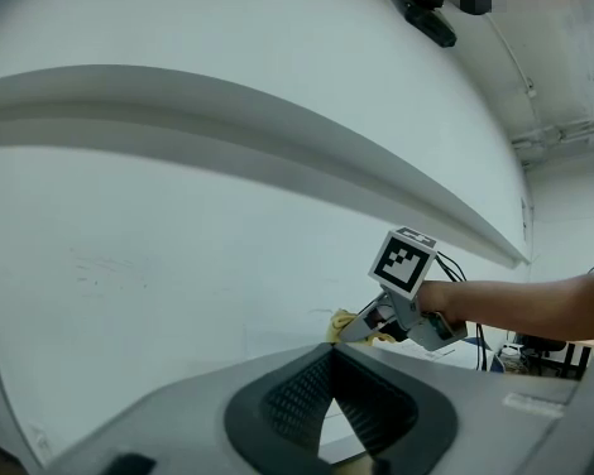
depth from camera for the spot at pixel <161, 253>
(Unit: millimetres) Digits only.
439

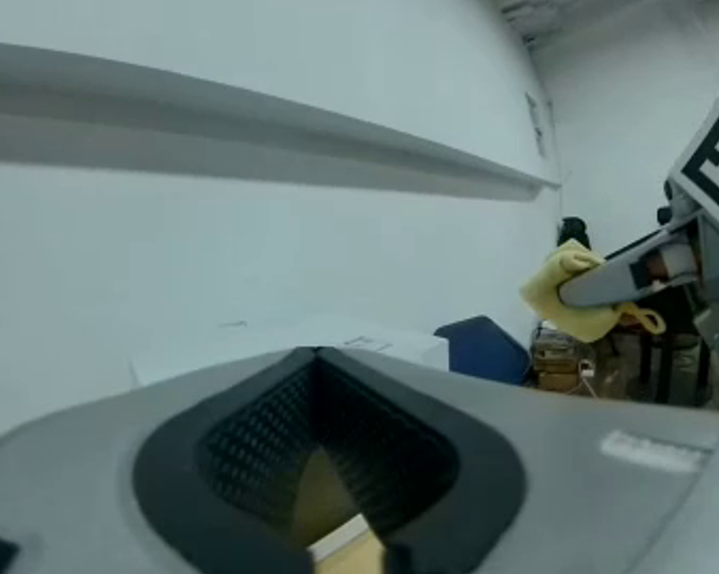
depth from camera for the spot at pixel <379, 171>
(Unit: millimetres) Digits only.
1086

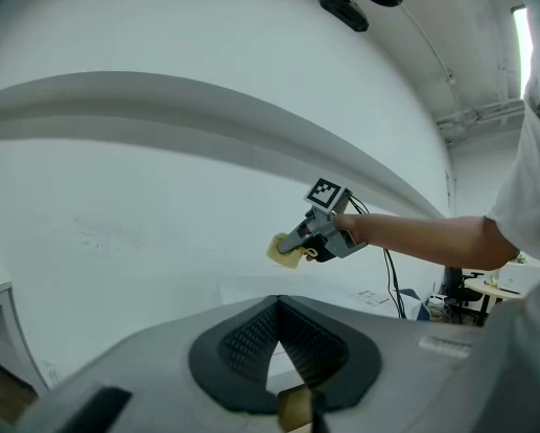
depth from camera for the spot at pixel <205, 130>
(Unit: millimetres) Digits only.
491

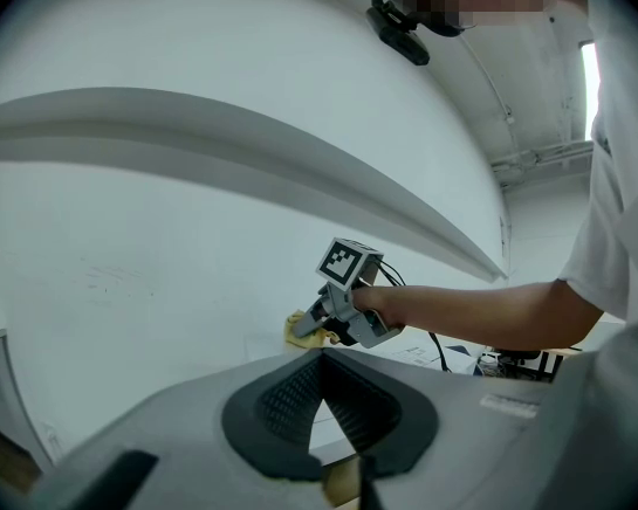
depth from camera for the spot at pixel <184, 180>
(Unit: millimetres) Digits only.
408

